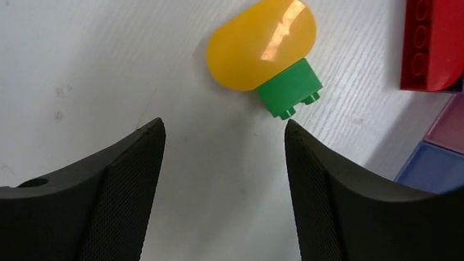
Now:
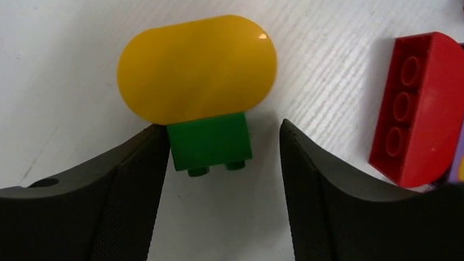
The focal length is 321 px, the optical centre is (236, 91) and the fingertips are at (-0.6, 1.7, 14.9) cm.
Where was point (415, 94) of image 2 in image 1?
[429, 25]
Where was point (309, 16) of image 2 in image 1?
out of view
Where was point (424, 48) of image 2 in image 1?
out of view
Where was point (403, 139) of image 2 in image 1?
[424, 60]
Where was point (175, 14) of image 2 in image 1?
out of view
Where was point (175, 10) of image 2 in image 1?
out of view
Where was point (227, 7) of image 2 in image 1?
out of view
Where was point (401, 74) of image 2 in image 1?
[416, 13]
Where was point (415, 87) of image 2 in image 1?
[428, 20]
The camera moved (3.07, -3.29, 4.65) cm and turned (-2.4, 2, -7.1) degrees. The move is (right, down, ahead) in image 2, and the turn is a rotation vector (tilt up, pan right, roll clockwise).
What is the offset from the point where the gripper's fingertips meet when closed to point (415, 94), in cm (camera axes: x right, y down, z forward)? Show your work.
Match in image 1: (429, 25)
Lens distortion: small
With the camera's turn undone = (429, 25) rotated by (2.4, -2, 7.1) degrees = (423, 36)
Parallax in y = 36 − 94 = -58 px
Pixels from centre = 36 − 91 = -55 px
Depth = (focal length × move down − pixels from centre × move ahead) ÷ parallax = (321 × (-3.29) − (-55) × 4.65) ÷ (-58) = (-1056.09 − (-255.75)) ÷ (-58) = -800.34 ÷ (-58) = 13.8 cm
Right of the camera = (x − centre x) × depth ÷ focal length = (415 − 236) × 13.8 ÷ 321 = 7.7 cm
Down from the camera = (y − centre y) × depth ÷ focal length = (94 − 91) × 13.8 ÷ 321 = 0.1 cm
From the fingertips = (right, down, depth) − fingertips = (7.7, 0.1, 13.8) − (-0.6, 1.7, 14.9) = (8.3, -1.6, -1.1) cm
Between the fingers? no
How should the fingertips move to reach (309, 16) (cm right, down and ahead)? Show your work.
Match in image 1: out of view, so can't triangulate
Estimated depth ≈ 15.3 cm
Right of the camera = (x − centre x) × depth ÷ focal length = (309 − 236) × 15.3 ÷ 321 = 3.5 cm
Down from the camera = (y − centre y) × depth ÷ focal length = (16 − 91) × 15.3 ÷ 321 = -3.6 cm
From the fingertips = (right, down, depth) − fingertips = (3.5, -3.6, 15.3) − (-0.6, 1.7, 14.9) = (4.1, -5.3, 0.4) cm
Between the fingers? no
